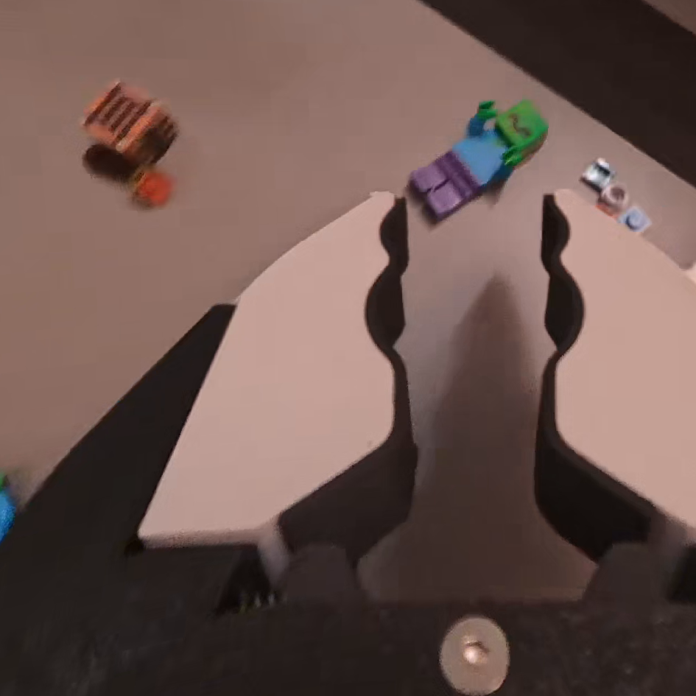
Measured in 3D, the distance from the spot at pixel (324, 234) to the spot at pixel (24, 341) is 11.0 cm.
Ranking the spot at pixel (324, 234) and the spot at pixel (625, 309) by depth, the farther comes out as the spot at pixel (324, 234).
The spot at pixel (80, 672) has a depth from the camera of 6.4 cm.
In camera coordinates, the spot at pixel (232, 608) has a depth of 6.7 cm.
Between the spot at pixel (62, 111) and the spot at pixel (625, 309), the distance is 17.7 cm.
